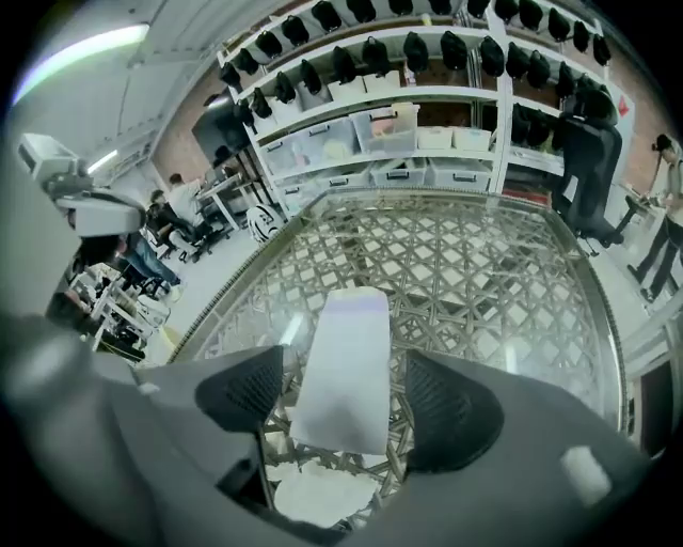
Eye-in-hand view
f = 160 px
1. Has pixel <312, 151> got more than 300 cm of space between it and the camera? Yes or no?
no
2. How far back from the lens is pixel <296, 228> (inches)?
about 14.3 in
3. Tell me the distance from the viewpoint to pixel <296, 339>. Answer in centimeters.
about 18.1 cm
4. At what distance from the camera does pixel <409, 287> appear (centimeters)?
about 19.6 cm
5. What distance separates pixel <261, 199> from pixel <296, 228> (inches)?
about 91.6 in
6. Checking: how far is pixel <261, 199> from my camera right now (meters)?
about 2.137 m
